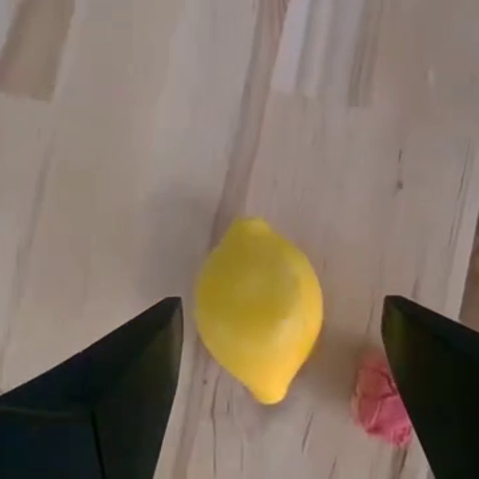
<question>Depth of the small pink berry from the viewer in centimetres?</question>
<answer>14.2 cm</answer>
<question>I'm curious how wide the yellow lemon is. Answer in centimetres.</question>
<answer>4.3 cm</answer>
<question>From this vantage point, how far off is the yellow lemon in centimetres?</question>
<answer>13.1 cm</answer>
